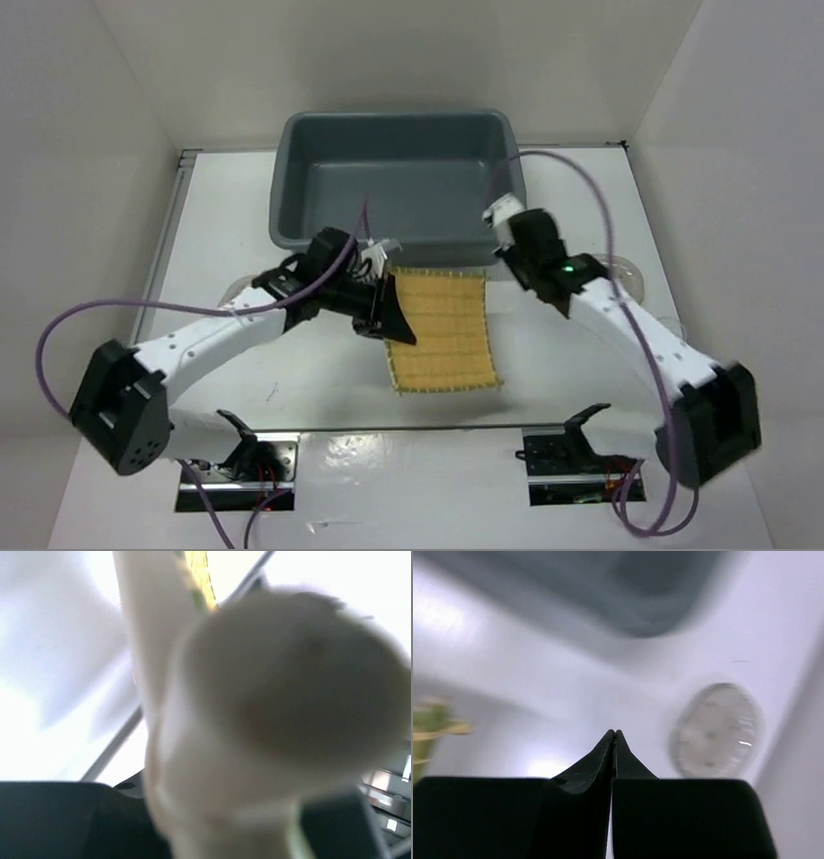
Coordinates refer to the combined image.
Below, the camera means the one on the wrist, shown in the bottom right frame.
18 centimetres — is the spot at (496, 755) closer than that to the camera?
no
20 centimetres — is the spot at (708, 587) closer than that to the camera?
no
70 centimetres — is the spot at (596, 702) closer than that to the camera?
yes
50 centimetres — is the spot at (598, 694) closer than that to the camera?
yes
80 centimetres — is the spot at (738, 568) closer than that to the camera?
yes
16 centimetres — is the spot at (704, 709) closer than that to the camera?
no
